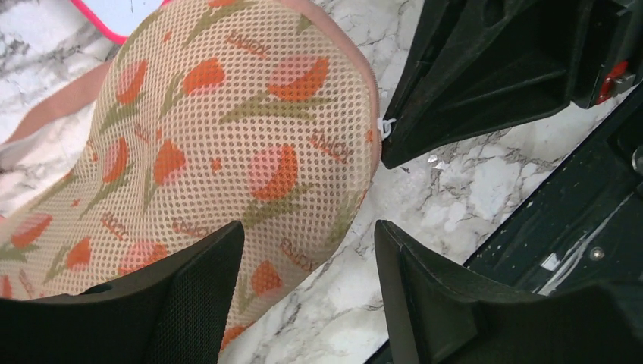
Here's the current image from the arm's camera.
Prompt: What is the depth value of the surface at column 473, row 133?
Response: The z-distance from the camera to the surface at column 473, row 133 is 14.8 centimeters.

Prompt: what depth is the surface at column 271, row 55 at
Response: From the lens, the surface at column 271, row 55 is about 15.1 centimeters away.

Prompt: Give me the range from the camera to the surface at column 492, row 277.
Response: Measured from the camera, the surface at column 492, row 277 is 28.0 centimeters away.

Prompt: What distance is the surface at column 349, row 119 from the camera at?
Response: The surface at column 349, row 119 lies at roughly 14.3 centimeters from the camera.

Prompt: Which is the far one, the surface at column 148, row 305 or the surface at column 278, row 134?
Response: Seen from the camera, of the surface at column 148, row 305 and the surface at column 278, row 134 the further one is the surface at column 278, row 134.

